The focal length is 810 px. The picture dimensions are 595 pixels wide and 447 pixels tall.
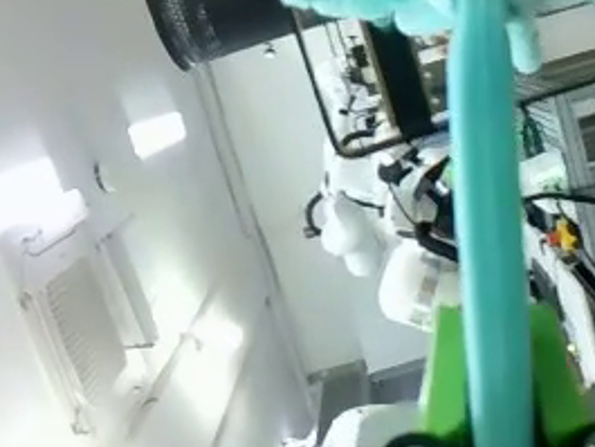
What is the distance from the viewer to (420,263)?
1103 mm

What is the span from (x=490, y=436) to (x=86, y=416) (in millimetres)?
3040

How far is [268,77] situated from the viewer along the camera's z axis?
6178mm

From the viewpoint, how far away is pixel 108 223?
3.757m

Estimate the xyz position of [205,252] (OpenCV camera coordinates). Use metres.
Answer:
(-0.587, 0.189, 5.110)

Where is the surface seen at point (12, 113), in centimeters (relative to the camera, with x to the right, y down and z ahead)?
(-116.0, -41.1, 311.0)

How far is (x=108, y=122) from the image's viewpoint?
411.7cm

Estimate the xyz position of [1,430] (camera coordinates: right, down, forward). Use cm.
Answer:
(-96.0, 66.3, 242.5)

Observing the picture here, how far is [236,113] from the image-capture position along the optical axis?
6.241 metres

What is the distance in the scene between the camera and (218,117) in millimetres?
6211

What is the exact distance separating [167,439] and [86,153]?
135.5cm

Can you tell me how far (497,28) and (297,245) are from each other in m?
6.411

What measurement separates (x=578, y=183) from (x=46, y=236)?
201.5 cm

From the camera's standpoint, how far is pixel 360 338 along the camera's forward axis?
21.959ft

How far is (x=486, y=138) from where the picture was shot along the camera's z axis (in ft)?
0.388

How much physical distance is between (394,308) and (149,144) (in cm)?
368.5

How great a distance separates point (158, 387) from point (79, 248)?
778mm

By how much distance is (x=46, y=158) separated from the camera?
3305 mm
